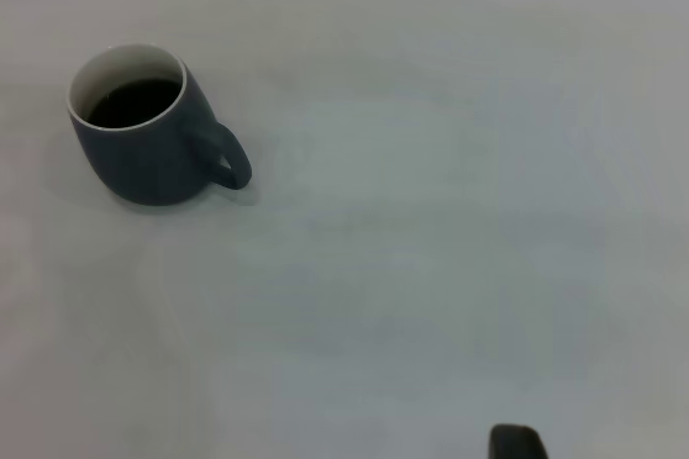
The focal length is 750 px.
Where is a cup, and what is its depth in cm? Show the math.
Location: (154, 161)
Edge pixels: (96, 172), (204, 98)
Apparent size = √((204 − 96)² + (172 − 98)²) = 131 px
True size ≈ 9.2 cm
Distance = focal length × true size / apparent size = 750 × 9.2 / 131 = 52.7 cm
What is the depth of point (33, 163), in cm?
58.2
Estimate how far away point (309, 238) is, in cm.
54.8
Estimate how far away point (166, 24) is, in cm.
65.5
